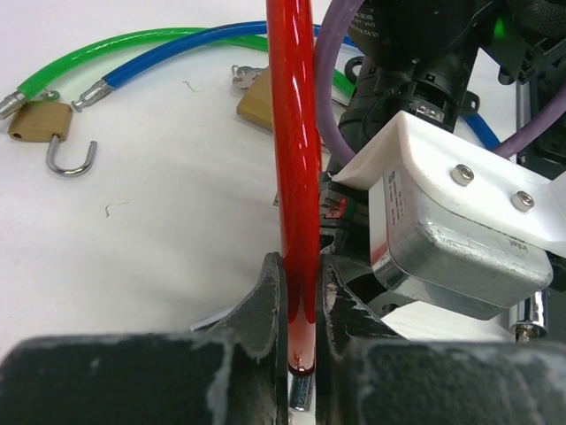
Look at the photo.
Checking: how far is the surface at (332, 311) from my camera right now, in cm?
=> approximately 9 cm
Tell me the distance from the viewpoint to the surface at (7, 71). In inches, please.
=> approximately 13 in
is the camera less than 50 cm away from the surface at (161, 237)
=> yes
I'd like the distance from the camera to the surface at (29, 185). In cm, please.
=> approximately 29 cm
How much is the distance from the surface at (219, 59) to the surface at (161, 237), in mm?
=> approximately 189 mm
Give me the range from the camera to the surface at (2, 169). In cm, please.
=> approximately 29 cm
